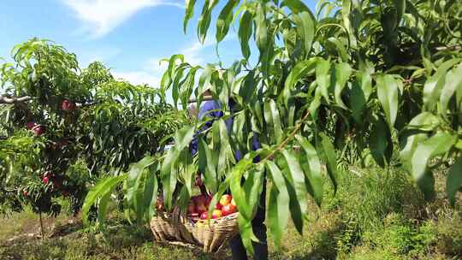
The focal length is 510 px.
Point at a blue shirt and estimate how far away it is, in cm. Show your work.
Position in the image: (214, 115)
Opposite edges: (198, 111), (258, 157)
Size in pixels = sqrt((258 - 198)**2 + (157 - 111)**2) = 76 px
Physical size ~ 33.5 cm
Depth = focal length * physical size / size in pixels = 510 * 33.5 / 76 = 224.8 cm
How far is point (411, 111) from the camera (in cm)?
119.1
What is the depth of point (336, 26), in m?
1.25
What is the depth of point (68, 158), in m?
2.83
